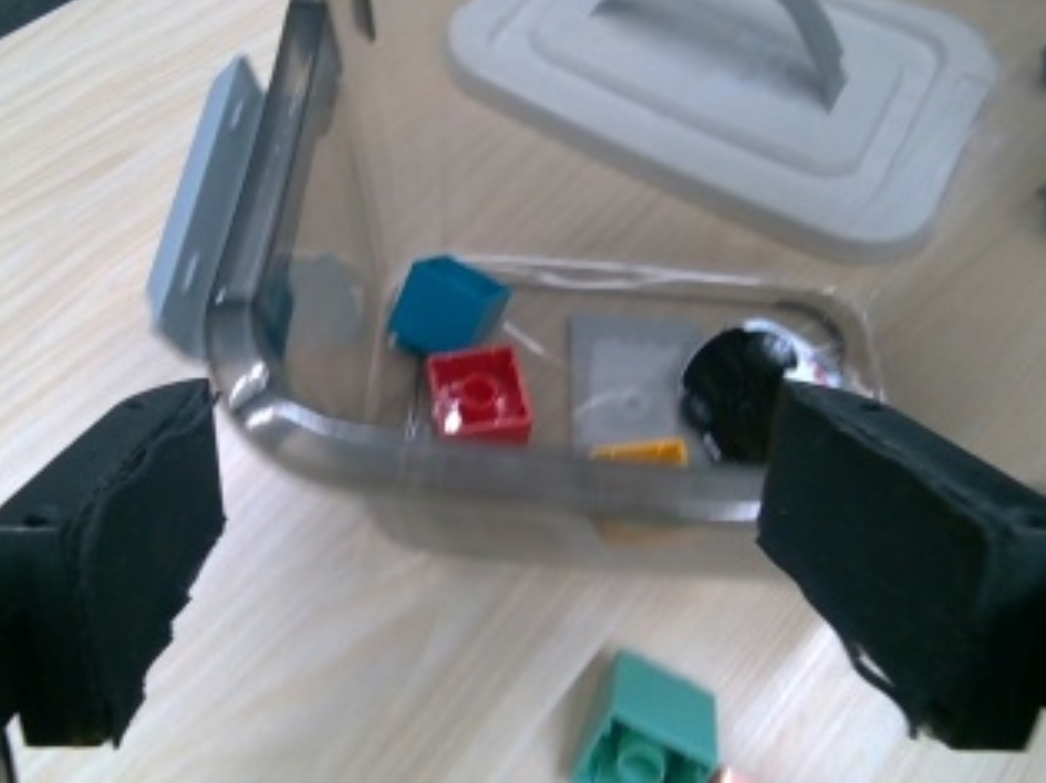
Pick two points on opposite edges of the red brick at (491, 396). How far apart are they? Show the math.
Real size ≈ 3.3 cm
Edges: (434, 405), (526, 392)
Size in pixels = √((526 − 434)² + (405 − 392)²) = 93 px
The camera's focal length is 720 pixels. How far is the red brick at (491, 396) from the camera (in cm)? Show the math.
Distance = focal length × real size ÷ size in pixels = 720 × 3.3 ÷ 93 = 25.5 cm
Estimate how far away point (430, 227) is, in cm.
31.7
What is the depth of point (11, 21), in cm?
133.3
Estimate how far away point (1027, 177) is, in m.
0.329
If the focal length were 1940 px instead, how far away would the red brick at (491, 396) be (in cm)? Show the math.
Distance = focal length × real size ÷ size in pixels = 1940 × 3.3 ÷ 93 = 68.8 cm
